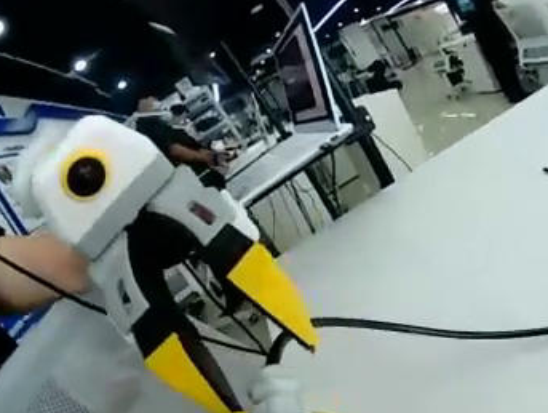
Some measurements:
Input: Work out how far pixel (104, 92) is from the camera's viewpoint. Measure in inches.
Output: Close to 169.2 inches.
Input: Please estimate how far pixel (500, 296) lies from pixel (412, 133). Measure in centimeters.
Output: Close to 201.8 centimeters.
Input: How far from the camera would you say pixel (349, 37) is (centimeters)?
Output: About 502.5 centimeters from the camera.
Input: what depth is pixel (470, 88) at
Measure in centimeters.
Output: Somewhere near 370.0 centimeters.
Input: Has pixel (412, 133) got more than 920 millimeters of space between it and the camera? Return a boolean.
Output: True
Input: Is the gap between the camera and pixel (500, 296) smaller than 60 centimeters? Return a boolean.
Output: True
